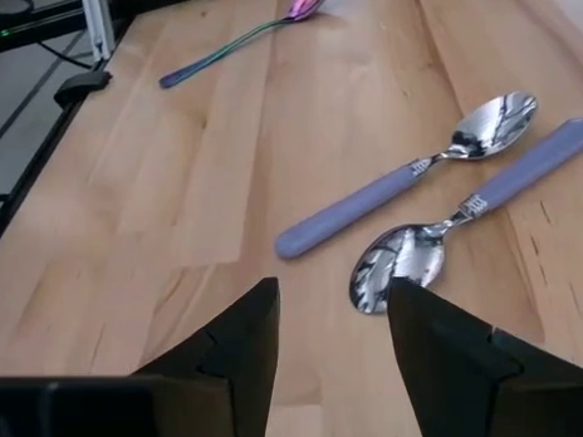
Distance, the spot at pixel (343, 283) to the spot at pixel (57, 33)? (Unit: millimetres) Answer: I get 583mm.
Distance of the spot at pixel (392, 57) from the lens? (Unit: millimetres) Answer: I'd say 321mm.
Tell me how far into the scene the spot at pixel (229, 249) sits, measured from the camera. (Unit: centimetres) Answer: Maybe 24cm.
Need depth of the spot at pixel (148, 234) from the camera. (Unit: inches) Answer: 10in, roughly.
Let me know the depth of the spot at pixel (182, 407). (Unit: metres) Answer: 0.04m or so.
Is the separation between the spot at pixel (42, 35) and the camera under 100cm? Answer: Yep.
